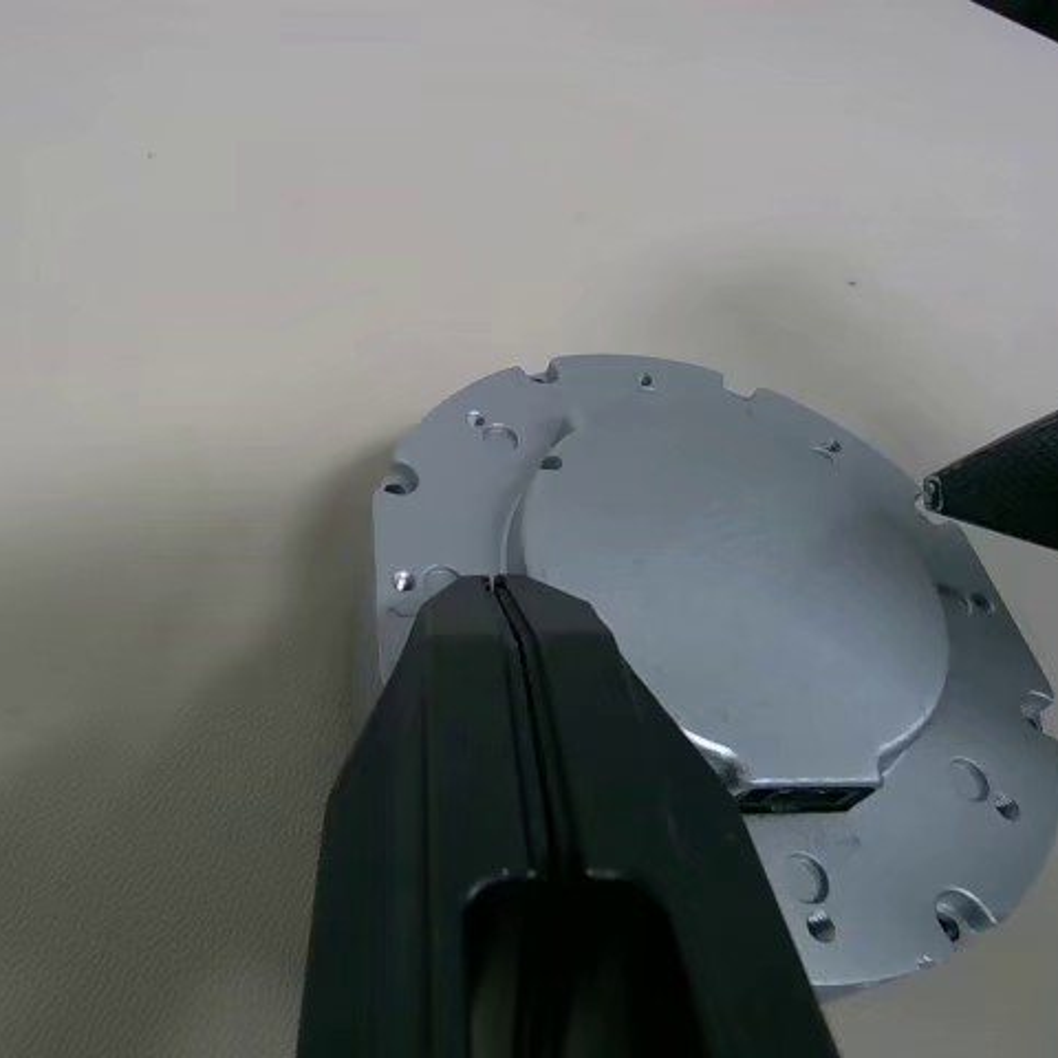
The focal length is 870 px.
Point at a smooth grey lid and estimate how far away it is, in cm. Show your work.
Pixel: (717, 596)
Opposite edges: (432, 412), (1041, 864)
Size in the image = √((1041 − 432)² + (864 − 412)²) = 758 px
Actual size ≈ 9.4 cm
Distance from the camera = focal length × actual size / size in the image = 870 × 9.4 / 758 = 10.8 cm
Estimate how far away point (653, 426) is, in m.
0.125
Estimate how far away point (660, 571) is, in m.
0.107
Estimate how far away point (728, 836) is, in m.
0.060
